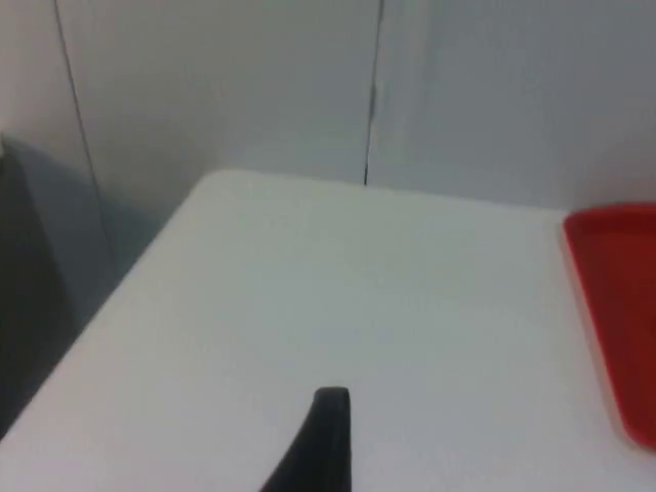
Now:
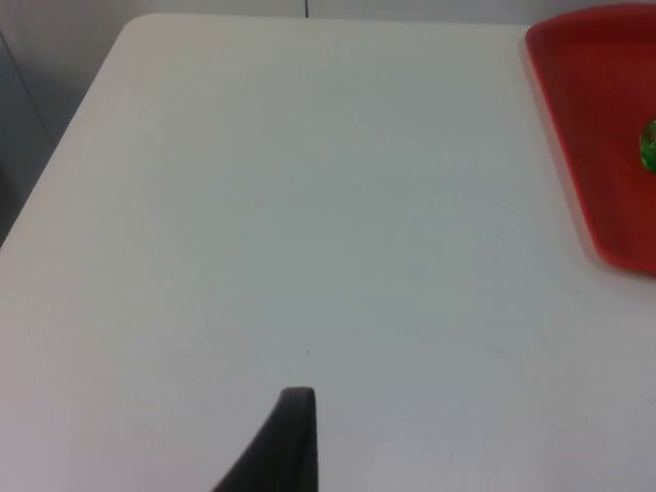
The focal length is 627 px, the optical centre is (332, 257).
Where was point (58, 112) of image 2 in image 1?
[128, 241]
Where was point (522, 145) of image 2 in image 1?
[556, 320]
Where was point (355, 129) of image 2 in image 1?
[400, 288]
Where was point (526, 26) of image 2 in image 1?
[562, 211]
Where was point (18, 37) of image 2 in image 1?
[107, 175]
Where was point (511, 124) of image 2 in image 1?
[547, 300]
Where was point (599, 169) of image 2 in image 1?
[630, 352]
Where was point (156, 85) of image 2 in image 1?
[224, 231]
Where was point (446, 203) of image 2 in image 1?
[482, 368]
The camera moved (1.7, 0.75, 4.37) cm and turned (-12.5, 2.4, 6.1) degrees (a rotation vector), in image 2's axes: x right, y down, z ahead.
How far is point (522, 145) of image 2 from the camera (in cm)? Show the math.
Match in image 1: (556, 320)
Lens distortion: small
With the camera's turn undone = (556, 320) rotated by (12.5, -2.4, -6.1) degrees = (526, 160)
Disparity in y = 160 - 145 = 15 px
Pixels from centre = 160 - 257 = -97 px
Depth = (focal length · move down - pixels from centre · move ahead) / disparity = (627 · 0.75 - (-97) · 4.37) / 15 = (470.25 - (-423.89)) / 15 = 894.14 / 15 = 59.6 cm
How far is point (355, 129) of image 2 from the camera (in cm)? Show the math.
Match in image 1: (400, 288)
Lens distortion: small
With the camera's turn undone = (400, 288) rotated by (12.5, -2.4, -6.1) degrees = (370, 144)
Disparity in x = 370 - 355 = 15 px
Pixels from centre = 370 - 332 = 38 px
Depth = (focal length · move right - pixels from centre · move ahead) / disparity = (627 · 1.7 - 38 · 4.37) / 15 = (1065.9 - 166.06) / 15 = 899.84 / 15 = 60.0 cm
